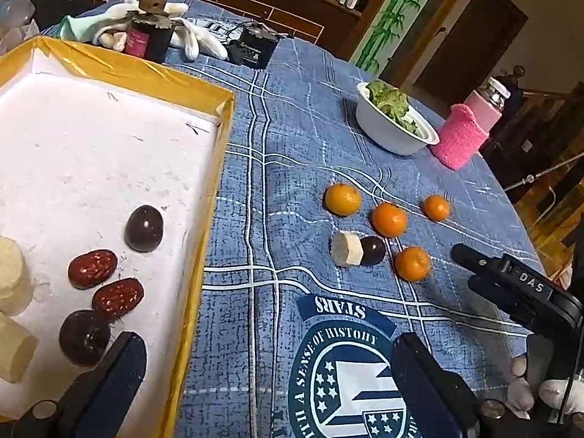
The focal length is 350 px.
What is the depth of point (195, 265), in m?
0.190
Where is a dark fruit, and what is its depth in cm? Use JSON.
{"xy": [85, 333], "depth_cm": 15.0}
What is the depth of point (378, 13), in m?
1.148
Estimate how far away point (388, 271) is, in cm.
31.3
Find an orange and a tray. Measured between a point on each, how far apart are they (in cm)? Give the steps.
Orange: pixel (389, 219), depth: about 33.0 cm
Tray: pixel (43, 153), depth: about 22.9 cm
Offset in the image plane: about 29.9 cm
Depth offset = 33.0 - 22.9 = 10.1 cm
Distance = sqrt(offset in the image plane^2 + depth offset^2) = sqrt(29.9^2 + 10.1^2) = 31.6 cm
